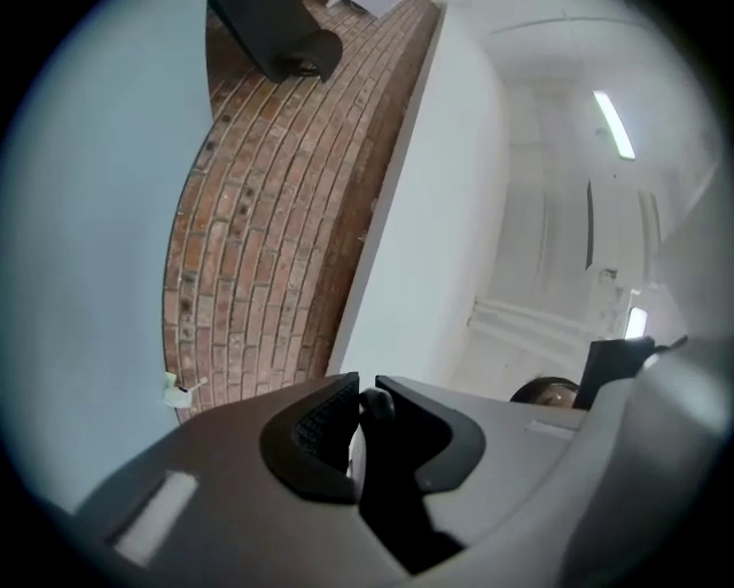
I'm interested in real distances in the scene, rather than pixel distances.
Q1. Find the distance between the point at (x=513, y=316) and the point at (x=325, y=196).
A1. 180.6 cm or so.

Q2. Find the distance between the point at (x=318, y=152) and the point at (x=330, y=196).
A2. 18.0 cm or so.

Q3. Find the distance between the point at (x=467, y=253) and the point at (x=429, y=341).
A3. 69.5 cm or so.

